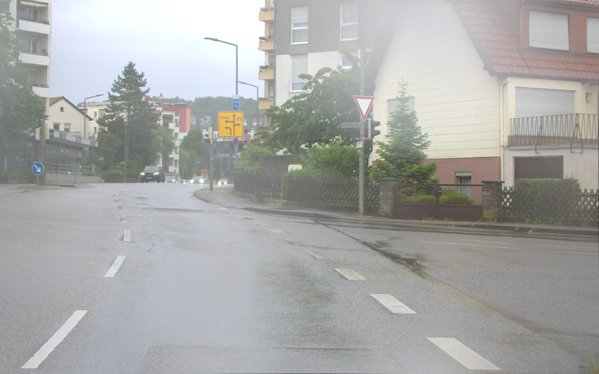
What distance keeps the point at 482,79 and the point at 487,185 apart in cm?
568

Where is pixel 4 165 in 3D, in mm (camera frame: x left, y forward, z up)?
(21167, 77167, 1301)

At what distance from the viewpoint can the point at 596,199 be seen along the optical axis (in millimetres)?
26971

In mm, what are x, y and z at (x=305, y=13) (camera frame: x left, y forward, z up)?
(-491, 64703, 10226)

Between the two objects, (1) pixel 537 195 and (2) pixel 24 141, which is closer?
(1) pixel 537 195

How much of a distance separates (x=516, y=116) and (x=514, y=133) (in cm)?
52

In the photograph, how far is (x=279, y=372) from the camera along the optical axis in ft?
26.2

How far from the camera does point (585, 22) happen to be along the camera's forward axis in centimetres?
3459

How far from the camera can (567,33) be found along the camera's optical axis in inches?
1353

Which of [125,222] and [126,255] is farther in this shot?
[125,222]

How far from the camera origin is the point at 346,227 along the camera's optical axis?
84.8 ft

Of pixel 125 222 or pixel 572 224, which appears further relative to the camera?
pixel 572 224

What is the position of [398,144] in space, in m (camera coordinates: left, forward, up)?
(-3.08, 32.78, 1.19)

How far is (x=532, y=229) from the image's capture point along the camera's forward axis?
86.2 feet

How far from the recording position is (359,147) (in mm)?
36903

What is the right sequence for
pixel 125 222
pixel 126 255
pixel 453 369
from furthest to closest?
pixel 125 222 > pixel 126 255 > pixel 453 369

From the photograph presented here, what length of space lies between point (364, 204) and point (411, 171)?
1818mm

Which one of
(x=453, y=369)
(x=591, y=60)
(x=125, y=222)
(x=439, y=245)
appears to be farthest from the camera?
(x=591, y=60)

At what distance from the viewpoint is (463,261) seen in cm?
1698

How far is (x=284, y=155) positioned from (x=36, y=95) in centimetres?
2846

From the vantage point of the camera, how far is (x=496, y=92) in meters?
33.1

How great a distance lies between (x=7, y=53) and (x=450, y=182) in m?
44.5

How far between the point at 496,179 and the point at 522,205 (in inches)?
167
